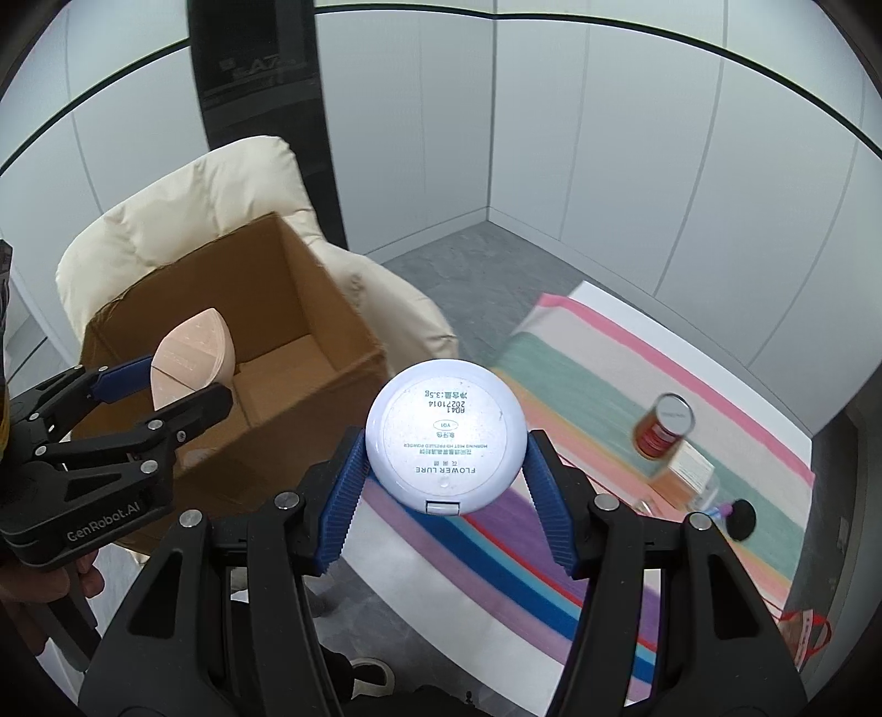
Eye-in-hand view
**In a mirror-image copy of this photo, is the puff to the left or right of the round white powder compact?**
Right

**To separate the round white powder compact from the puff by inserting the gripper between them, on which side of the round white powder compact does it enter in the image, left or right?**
Left

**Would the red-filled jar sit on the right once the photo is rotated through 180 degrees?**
No

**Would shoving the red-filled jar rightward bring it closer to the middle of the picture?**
No

